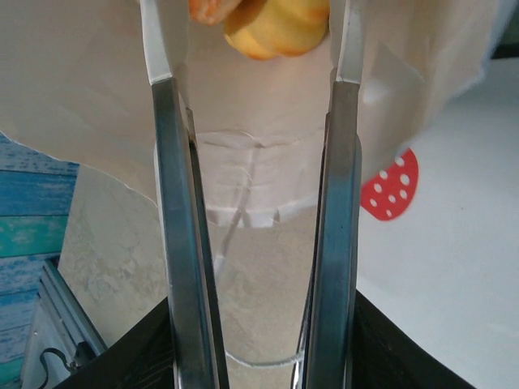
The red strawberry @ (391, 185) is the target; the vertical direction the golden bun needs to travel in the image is down.
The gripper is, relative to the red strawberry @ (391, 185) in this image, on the left.
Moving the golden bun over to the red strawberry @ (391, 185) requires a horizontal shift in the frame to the right.
